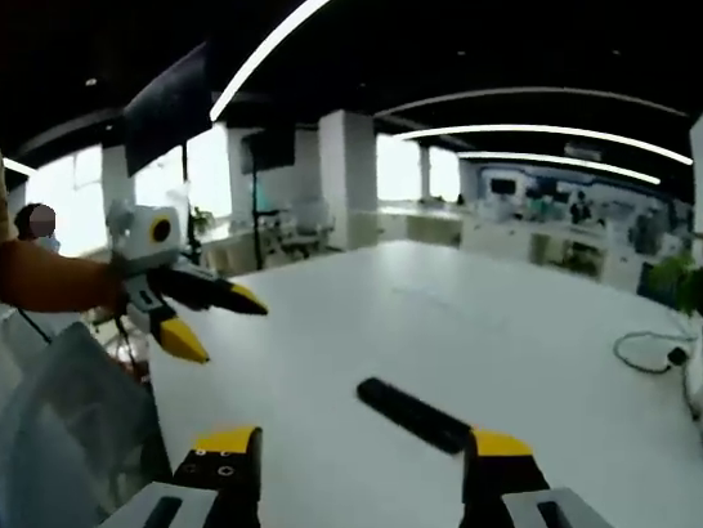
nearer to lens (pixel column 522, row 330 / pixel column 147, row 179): Pixel column 522, row 330
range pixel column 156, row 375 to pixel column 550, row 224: 3.51 metres
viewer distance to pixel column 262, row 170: 1.88 metres
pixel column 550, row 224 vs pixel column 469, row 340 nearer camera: Pixel column 469, row 340
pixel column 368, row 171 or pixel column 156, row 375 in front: Pixel column 156, row 375
